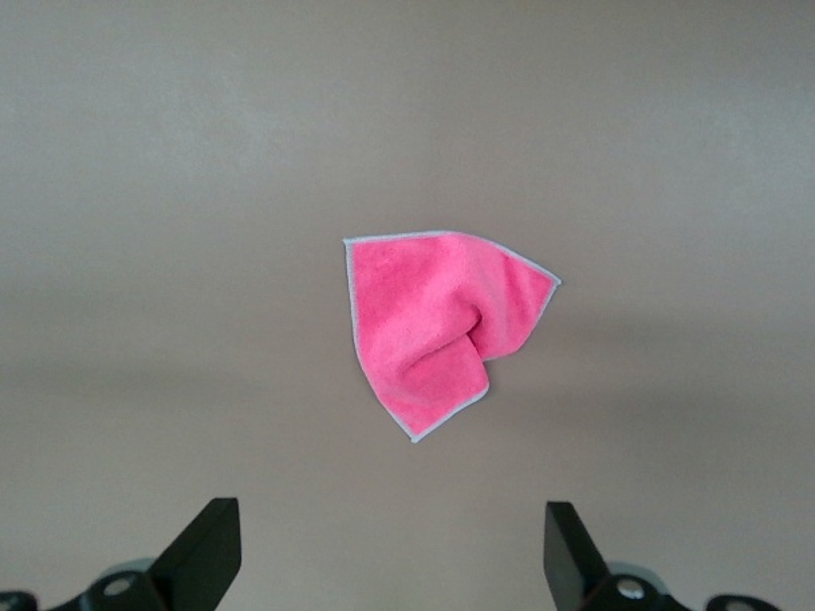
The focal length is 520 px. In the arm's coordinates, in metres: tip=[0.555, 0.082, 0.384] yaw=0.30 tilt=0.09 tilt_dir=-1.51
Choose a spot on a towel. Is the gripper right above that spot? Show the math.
Towel: at (445, 302)
Spot straight below the gripper: (425, 308)
Error right in the picture ~ 0.021 m
Error up in the picture ~ 0.006 m
Picture right, in the arm's axes = (cos(yaw), sin(yaw)) = (cos(0.30), sin(0.30)) = (0.955, 0.296)
Picture up, in the arm's axes = (-sin(yaw), cos(yaw)) = (-0.296, 0.955)
Move = error right * picture right + error up * picture up = 0.021 * (0.955, 0.296) + 0.006 * (-0.296, 0.955) = (0.018, 0.012) m
Target = tip + move = (0.555, 0.082) + (0.018, 0.012) = (0.573, 0.094) m
Length of the move = sqrt(0.018**2 + 0.012**2) = 0.022 m
Lined up (within 0.02 m)? 0.022 >= 0.02, so no
